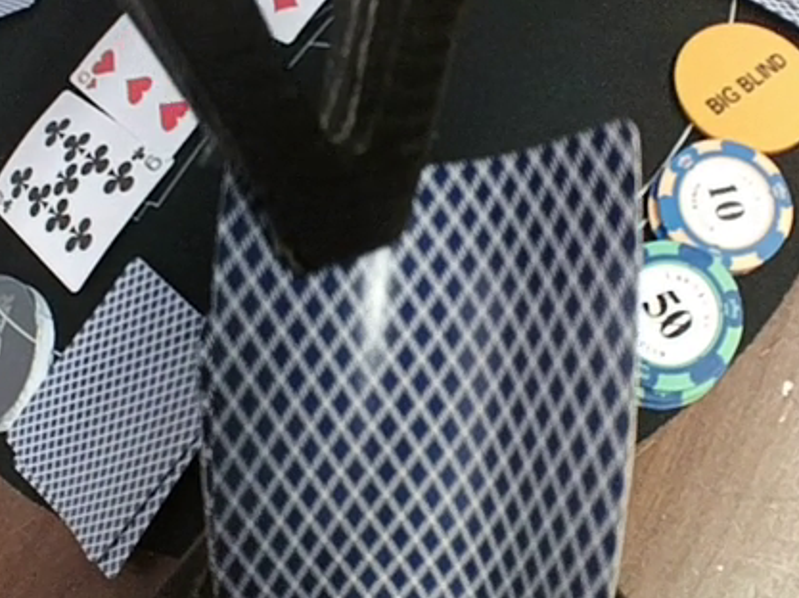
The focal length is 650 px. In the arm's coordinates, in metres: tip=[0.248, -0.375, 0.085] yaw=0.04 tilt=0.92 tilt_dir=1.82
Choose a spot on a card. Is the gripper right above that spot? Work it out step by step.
Card: at (79, 175)
Where the gripper would land: (390, 556)
Gap right in the image ~ -0.144 m
Gap up in the image ~ 0.129 m
Image right, in the arm's axes = (cos(yaw), sin(yaw)) = (cos(0.04), sin(0.04)) = (0.999, 0.040)
Image up, in the arm's axes = (-sin(yaw), cos(yaw)) = (-0.040, 0.999)
Move = gap right * image right + gap up * image up = -0.144 * (0.999, 0.040) + 0.129 * (-0.040, 0.999) = (-0.149, 0.123) m
Goal = tip + move = (0.248, -0.375) + (-0.149, 0.123) = (0.099, -0.252) m
Distance to move = sqrt((-0.149)**2 + 0.123**2) = 0.193 m
Lined up (within 0.02 m)? 0.193 >= 0.02, so no
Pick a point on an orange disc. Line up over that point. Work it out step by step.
Orange disc: at (746, 83)
Where the gripper would land: (390, 556)
Gap right in the image ~ 0.099 m
Gap up in the image ~ 0.124 m
Image right, in the arm's axes = (cos(yaw), sin(yaw)) = (cos(0.04), sin(0.04)) = (0.999, 0.040)
Image up, in the arm's axes = (-sin(yaw), cos(yaw)) = (-0.040, 0.999)
Move = gap right * image right + gap up * image up = 0.099 * (0.999, 0.040) + 0.124 * (-0.040, 0.999) = (0.094, 0.128) m
Goal = tip + move = (0.248, -0.375) + (0.094, 0.128) = (0.342, -0.247) m
Distance to move = sqrt(0.094**2 + 0.128**2) = 0.159 m
Lined up before moving (within 0.02 m)? 0.159 >= 0.02, so no
